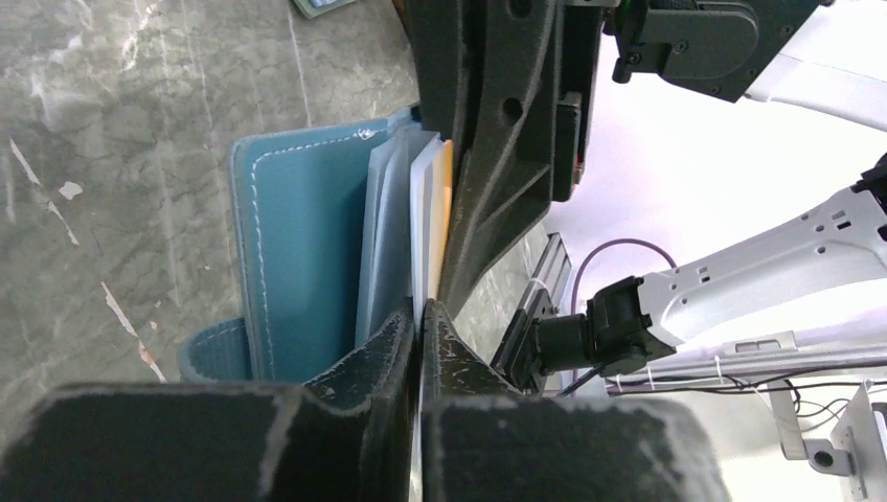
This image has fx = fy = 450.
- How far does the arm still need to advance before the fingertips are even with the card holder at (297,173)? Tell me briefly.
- Around 1.2 centimeters forward.
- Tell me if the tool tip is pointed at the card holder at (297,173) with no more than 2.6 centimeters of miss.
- No
